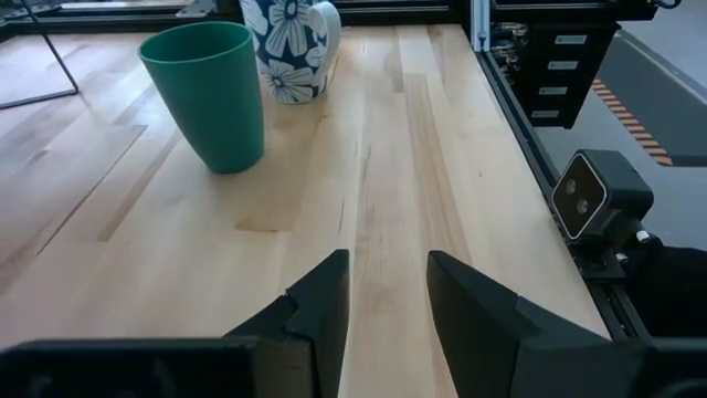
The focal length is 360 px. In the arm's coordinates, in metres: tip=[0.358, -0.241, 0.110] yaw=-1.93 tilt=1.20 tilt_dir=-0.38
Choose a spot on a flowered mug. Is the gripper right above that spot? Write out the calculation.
Flowered mug: at (289, 44)
Going straight down, the gripper lands at: (366, 396)
Offset right in the picture ≈ -0.072 m
Offset up in the picture ≈ 0.282 m
Picture right, in the arm's axes = (cos(yaw), sin(yaw)) = (cos(-1.93), sin(-1.93)) = (-0.352, -0.936)
Picture up, in the arm's axes = (-sin(yaw), cos(yaw)) = (0.936, -0.352)
Move = offset right × picture right + offset up × picture up = -0.072 × (-0.352, -0.936) + 0.282 × (0.936, -0.352) = (0.289, -0.032) m
New position = tip + move = (0.358, -0.241) + (0.289, -0.032) = (0.647, -0.273) m
Length of the move = √(0.289² + (-0.032)²) = 0.291 m
Lined up (within 0.02 m)? 0.291 ≥ 0.02, so no
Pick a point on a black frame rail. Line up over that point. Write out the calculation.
Black frame rail: at (530, 132)
Going straight down, the gripper lands at: (366, 396)
Offset right in the picture ≈ 0.157 m
Offset up in the picture ≈ 0.227 m
Picture right, in the arm's axes = (cos(yaw), sin(yaw)) = (cos(-1.93), sin(-1.93)) = (-0.352, -0.936)
Picture up, in the arm's axes = (-sin(yaw), cos(yaw)) = (0.936, -0.352)
Move = offset right × picture right + offset up × picture up = 0.157 × (-0.352, -0.936) + 0.227 × (0.936, -0.352) = (0.157, -0.227) m
New position = tip + move = (0.358, -0.241) + (0.157, -0.227) = (0.515, -0.468) m
Length of the move = √(0.157² + (-0.227)²) = 0.276 m
Lined up already (within 0.02 m)? 0.276 ≥ 0.02, so no
